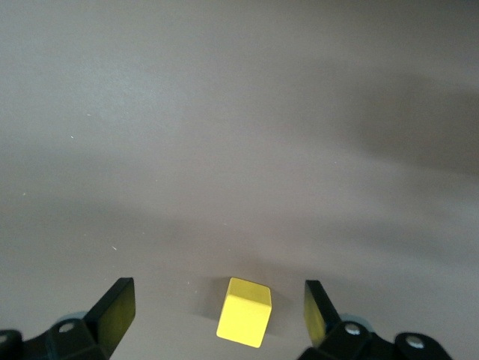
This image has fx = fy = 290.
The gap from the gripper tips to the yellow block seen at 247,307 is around 16 cm.
